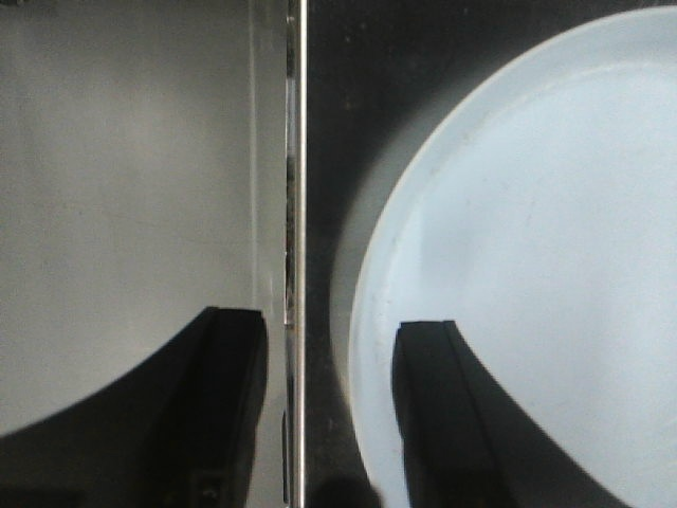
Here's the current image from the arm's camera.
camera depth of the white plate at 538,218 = 15.5 centimeters.
